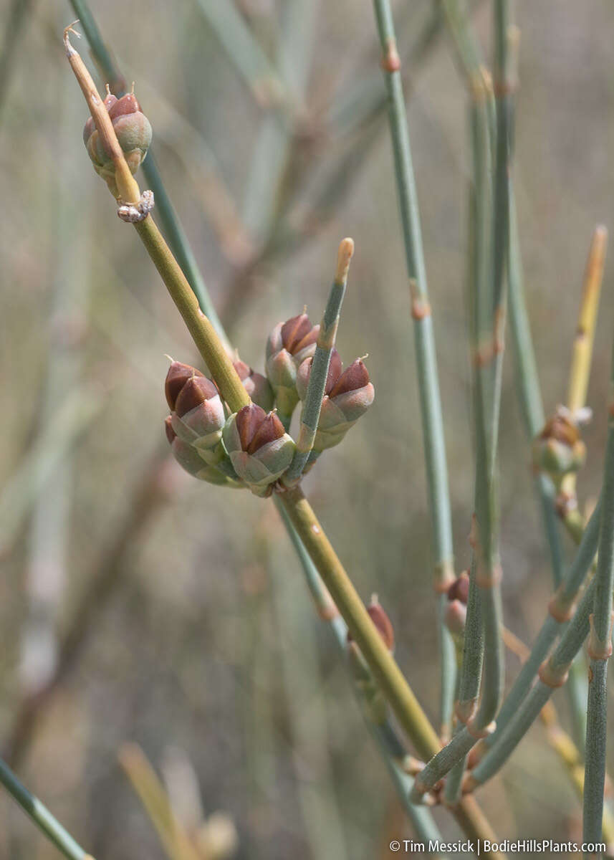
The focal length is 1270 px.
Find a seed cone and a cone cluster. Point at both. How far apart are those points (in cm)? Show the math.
Seed cone: at (196, 418), depth ≈ 9.5 cm
Cone cluster: at (266, 413), depth ≈ 10.1 cm
Offset across the image ≈ 0.5 cm
Depth offset = 10.1 - 9.5 = 0.6 cm
Straight-line distance = sqrt(offset across the image^2 + depth offset^2) = sqrt(0.5^2 + 0.6^2) = 0.8 cm
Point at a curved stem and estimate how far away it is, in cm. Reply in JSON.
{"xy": [320, 365], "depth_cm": 9.1}
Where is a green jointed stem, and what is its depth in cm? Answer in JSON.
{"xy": [293, 496], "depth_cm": 10.0}
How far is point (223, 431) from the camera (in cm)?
9.8
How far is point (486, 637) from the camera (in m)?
0.10
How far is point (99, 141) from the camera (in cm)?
9.1
